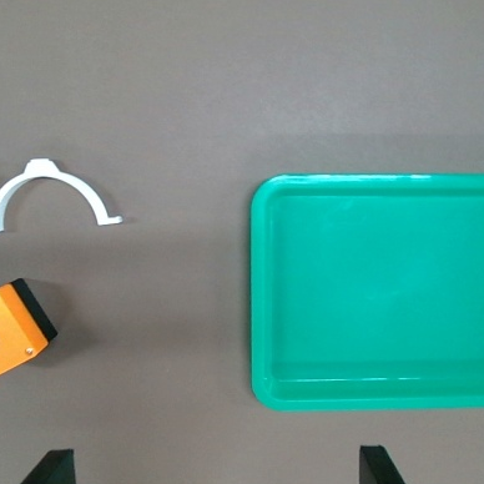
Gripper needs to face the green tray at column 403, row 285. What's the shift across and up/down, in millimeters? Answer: 189 right, 9 up
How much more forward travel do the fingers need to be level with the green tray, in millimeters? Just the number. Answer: 386
